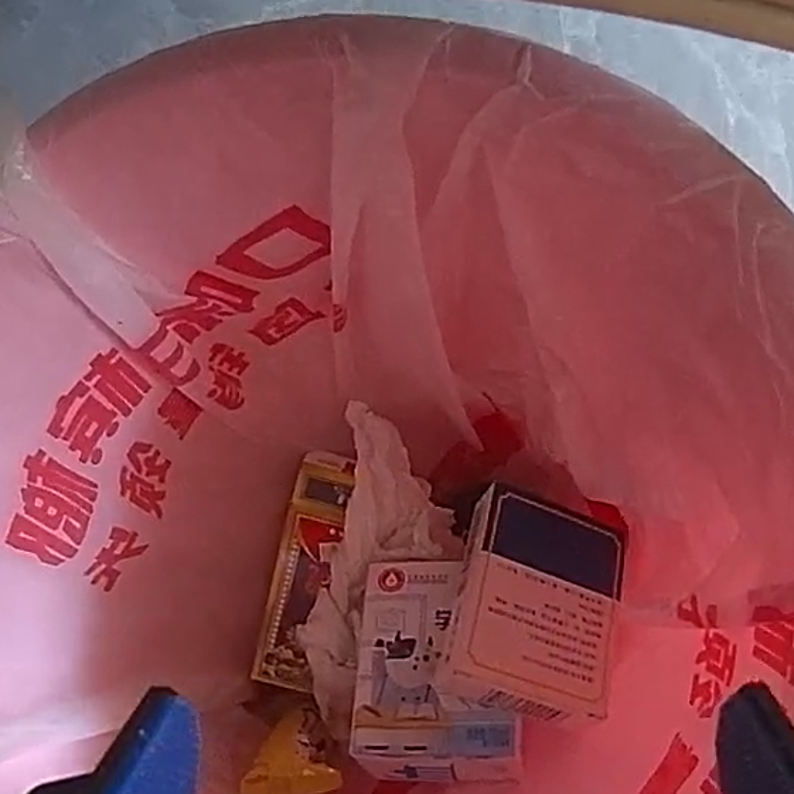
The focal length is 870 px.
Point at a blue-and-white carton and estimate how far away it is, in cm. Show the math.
Location: (538, 609)
Opposite edges: (519, 712), (560, 505)
Apparent size = sqrt((560 - 519)^2 + (712 - 505)^2) = 211 px
Real size ≈ 8.3 cm
Depth = focal length * real size / apparent size = 870 * 8.3 / 211 = 34.2 cm
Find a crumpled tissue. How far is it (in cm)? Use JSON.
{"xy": [389, 496], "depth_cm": 36.6}
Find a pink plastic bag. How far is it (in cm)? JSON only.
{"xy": [609, 312], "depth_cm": 23.1}
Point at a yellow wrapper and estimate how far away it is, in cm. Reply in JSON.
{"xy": [290, 764], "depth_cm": 33.0}
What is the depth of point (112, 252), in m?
0.22
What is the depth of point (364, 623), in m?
0.34
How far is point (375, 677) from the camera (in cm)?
33.4
